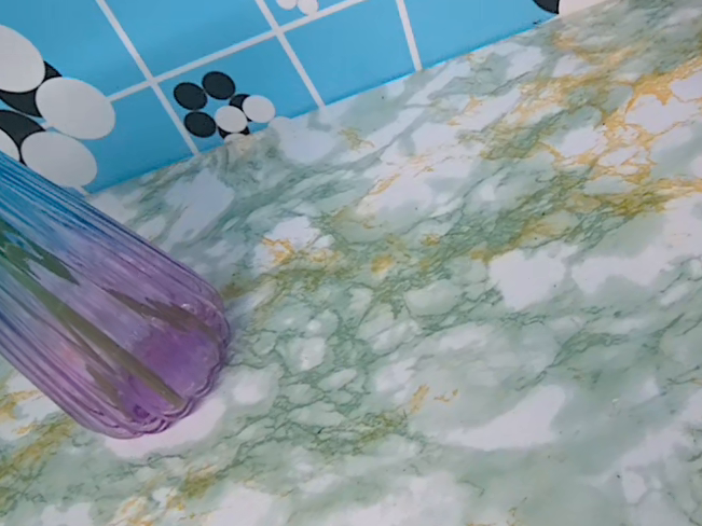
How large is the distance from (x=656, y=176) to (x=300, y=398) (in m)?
0.246

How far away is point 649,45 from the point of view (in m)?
0.480

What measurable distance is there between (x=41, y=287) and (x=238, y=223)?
0.181 m

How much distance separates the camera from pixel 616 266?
1.271 feet

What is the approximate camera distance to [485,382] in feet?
1.257

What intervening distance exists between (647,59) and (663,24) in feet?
0.120

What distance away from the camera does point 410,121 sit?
0.545 metres

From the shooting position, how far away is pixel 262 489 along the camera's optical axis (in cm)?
40.9

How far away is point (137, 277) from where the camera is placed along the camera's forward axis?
0.429m

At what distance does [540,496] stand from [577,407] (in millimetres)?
46

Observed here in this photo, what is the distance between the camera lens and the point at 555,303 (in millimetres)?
392

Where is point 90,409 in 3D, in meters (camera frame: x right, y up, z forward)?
(-0.142, -0.077, 0.444)

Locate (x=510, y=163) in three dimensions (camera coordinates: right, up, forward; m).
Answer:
(0.110, 0.063, 0.472)

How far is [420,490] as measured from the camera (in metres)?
0.365

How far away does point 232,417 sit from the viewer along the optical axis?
1.475 ft

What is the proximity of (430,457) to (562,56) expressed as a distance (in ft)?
0.977

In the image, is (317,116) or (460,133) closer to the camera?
(460,133)

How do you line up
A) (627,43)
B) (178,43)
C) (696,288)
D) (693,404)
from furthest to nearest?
(178,43) → (627,43) → (696,288) → (693,404)

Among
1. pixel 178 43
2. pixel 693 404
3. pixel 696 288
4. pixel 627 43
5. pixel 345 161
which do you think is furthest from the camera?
pixel 178 43

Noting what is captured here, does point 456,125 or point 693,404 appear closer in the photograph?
point 693,404

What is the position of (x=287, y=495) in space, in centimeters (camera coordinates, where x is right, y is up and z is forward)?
(-3.0, -11.7, 40.0)

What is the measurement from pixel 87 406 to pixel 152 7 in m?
0.283
